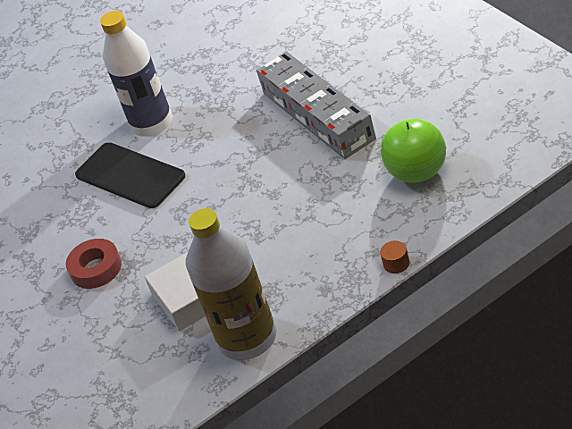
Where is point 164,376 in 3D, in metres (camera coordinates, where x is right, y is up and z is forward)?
(-0.135, -0.180, 1.692)

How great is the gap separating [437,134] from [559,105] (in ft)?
0.576

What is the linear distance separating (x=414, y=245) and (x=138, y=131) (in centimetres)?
43.9

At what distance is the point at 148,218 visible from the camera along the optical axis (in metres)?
1.879

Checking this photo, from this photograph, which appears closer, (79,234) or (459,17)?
(79,234)

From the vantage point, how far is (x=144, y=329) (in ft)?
5.740

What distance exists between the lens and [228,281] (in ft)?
5.237

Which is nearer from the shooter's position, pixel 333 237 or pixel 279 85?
pixel 333 237

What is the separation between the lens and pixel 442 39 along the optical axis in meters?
1.993

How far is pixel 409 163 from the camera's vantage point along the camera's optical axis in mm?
1771

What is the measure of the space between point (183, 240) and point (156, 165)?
13.9 cm

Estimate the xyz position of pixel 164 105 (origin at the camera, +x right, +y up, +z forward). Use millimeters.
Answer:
(-158, 140, 1977)

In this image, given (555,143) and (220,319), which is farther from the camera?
(555,143)

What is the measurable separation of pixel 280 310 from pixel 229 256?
0.157m

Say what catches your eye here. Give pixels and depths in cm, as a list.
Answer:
- bottle (134,77): 192.2 cm
- cap (394,256): 171.0 cm

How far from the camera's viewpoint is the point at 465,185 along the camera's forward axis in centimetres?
179.6

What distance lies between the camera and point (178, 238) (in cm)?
184.3

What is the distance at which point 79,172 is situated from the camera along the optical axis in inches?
77.04
